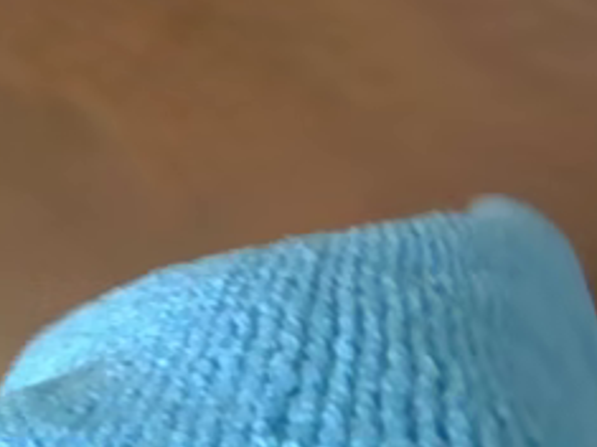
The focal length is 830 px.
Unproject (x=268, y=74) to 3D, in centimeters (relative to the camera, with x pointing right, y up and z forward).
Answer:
(-1.5, 6.8, 38.2)

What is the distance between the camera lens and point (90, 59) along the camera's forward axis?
15.40 inches

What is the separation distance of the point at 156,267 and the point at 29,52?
0.135m

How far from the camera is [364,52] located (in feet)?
1.254

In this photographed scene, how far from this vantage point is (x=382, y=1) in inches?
15.44

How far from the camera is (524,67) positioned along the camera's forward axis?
0.374 metres

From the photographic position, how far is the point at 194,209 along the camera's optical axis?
0.358 meters

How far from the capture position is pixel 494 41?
1.247 feet

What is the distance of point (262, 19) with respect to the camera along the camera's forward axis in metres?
0.393

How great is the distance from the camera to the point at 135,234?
0.355 meters

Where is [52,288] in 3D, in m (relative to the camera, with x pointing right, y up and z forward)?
(-0.107, -0.028, 0.347)

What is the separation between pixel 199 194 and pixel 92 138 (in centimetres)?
6.0

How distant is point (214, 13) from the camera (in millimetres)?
396

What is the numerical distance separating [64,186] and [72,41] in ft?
0.258

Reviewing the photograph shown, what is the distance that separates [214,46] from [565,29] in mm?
155

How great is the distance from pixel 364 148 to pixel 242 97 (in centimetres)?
6.1

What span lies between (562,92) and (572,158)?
0.031 metres

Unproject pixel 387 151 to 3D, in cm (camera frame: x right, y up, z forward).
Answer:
(3.6, 3.1, 36.3)
